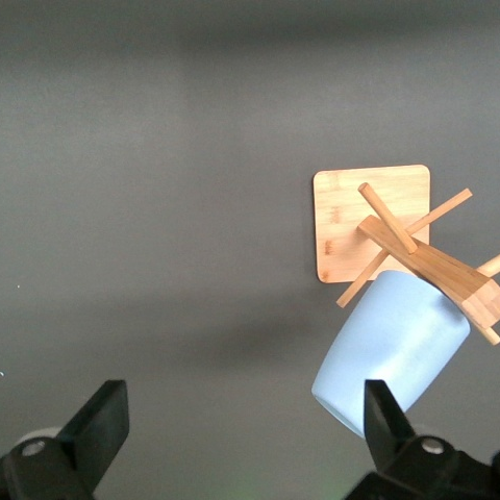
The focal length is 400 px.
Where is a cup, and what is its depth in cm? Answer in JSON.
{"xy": [403, 330], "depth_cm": 27.1}
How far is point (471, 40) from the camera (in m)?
0.536
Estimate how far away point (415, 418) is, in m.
0.644
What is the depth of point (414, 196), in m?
0.567
